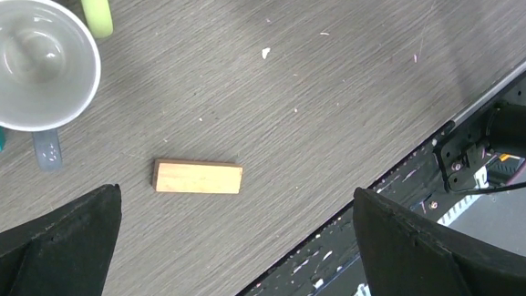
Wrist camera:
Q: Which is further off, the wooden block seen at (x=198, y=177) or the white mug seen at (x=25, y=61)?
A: Comparing how far the wooden block seen at (x=198, y=177) and the white mug seen at (x=25, y=61) are from the camera, the farther is the wooden block.
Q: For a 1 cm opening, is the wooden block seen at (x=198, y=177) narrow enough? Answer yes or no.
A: No.
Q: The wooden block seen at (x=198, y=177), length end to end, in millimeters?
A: In the real world, the longest dimension of the wooden block seen at (x=198, y=177) is about 77 mm.
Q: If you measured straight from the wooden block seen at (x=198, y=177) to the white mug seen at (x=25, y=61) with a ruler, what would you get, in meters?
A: Straight-line distance, the wooden block seen at (x=198, y=177) to the white mug seen at (x=25, y=61): 0.153 m.
